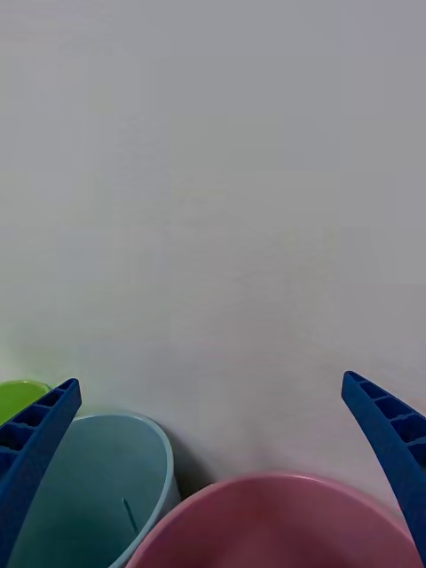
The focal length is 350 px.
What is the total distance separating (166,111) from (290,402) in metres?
0.183

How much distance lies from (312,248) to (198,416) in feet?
0.534

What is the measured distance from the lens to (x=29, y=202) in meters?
0.280

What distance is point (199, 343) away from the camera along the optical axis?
0.774 ft

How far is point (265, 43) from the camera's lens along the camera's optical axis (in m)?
0.150

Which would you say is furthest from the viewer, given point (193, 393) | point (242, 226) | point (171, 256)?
point (193, 393)

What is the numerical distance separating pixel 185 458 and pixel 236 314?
16.2 cm

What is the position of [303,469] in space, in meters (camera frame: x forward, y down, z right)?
(0.230, 0.121, 0.062)

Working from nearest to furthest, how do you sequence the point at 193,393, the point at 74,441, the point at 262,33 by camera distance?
the point at 262,33 → the point at 193,393 → the point at 74,441

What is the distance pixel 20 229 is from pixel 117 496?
0.856 ft

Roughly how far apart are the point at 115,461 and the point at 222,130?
0.965ft

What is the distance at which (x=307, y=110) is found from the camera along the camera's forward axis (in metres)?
0.151

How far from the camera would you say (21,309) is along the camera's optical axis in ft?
1.157

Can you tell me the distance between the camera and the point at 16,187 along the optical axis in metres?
0.282

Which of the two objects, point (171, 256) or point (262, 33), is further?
point (171, 256)

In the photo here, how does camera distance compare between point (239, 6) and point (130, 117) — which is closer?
point (239, 6)

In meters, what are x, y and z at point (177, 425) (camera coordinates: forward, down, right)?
(0.287, 0.114, -0.027)

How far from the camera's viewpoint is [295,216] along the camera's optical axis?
17.0 centimetres

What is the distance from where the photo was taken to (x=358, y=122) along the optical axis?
0.142 metres

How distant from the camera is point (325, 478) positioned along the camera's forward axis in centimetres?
21.3

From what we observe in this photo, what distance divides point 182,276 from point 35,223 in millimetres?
149

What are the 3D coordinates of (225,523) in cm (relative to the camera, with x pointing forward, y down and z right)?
(22.2, 15.2, 1.1)

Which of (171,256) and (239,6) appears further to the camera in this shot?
(171,256)
